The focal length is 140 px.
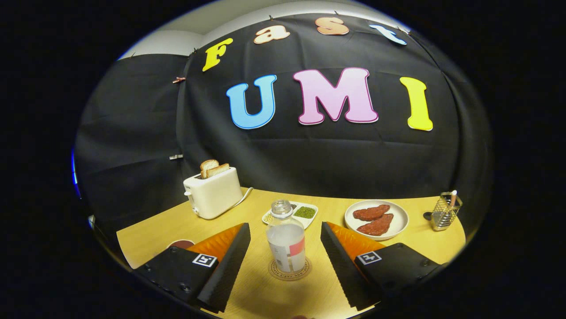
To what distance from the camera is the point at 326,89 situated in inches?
20.48

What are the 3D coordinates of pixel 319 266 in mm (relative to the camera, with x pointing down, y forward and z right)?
(245, 230, 69)

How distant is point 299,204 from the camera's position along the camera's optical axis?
0.51m

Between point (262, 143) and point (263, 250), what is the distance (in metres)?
0.55

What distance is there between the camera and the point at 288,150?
66.8 centimetres

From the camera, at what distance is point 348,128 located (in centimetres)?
54.2

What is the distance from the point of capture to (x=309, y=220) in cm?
39.9

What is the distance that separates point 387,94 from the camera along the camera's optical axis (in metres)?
0.43

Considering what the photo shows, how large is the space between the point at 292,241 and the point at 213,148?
2.830ft

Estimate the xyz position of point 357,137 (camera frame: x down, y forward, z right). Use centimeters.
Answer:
(-13.2, 53.8, 29.0)

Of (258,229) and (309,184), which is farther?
(309,184)

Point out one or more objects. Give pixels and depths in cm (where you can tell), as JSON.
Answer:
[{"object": "round coaster", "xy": [290, 276]}, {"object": "white toaster", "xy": [212, 192], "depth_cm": 45.0}, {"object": "clear bottle", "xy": [286, 241]}, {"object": "wooden table", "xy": [261, 292]}, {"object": "wire holder", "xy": [445, 212]}, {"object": "white plate", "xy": [376, 219], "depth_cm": 34.0}]

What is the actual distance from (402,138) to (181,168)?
1.46 meters

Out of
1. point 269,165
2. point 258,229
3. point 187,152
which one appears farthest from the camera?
point 187,152

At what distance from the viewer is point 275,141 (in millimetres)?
679

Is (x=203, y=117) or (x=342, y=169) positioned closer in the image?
(x=342, y=169)

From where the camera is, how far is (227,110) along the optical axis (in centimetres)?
73.6

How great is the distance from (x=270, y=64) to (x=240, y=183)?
2.585ft
